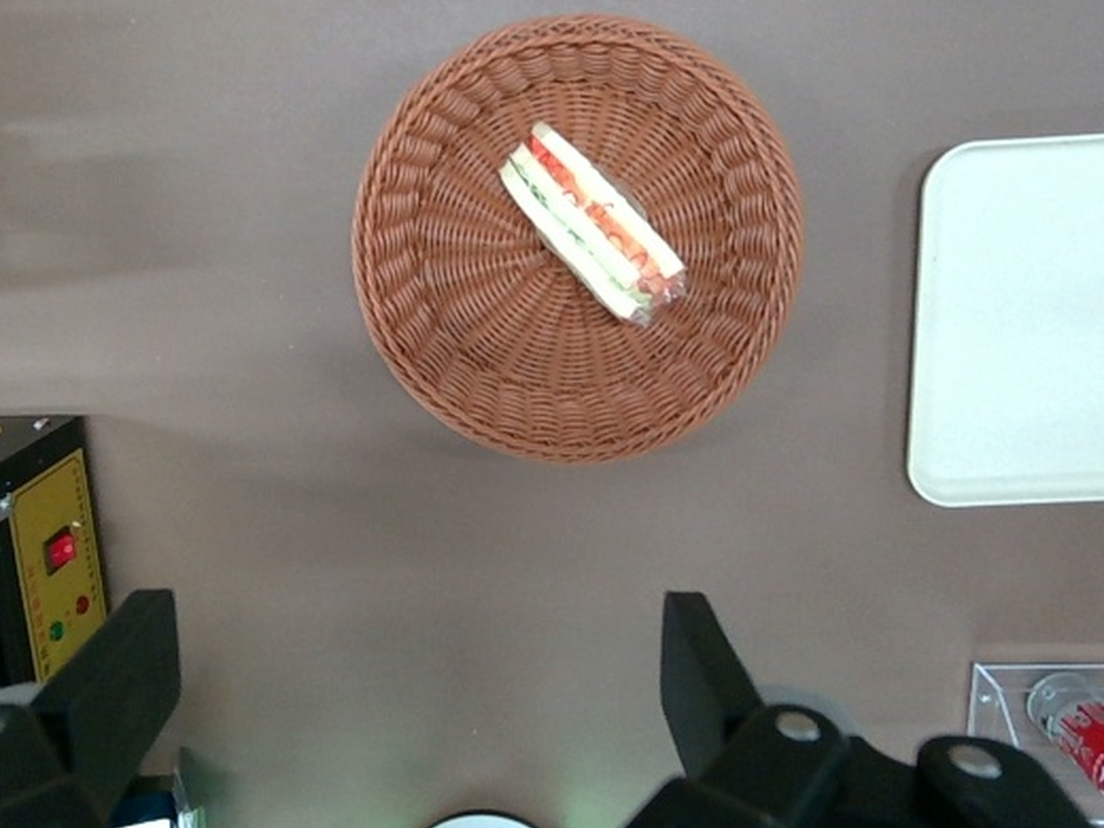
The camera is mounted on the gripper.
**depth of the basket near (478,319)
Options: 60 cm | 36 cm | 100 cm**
60 cm

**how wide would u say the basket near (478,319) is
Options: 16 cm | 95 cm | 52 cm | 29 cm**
29 cm

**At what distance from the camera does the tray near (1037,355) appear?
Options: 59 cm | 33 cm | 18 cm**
59 cm

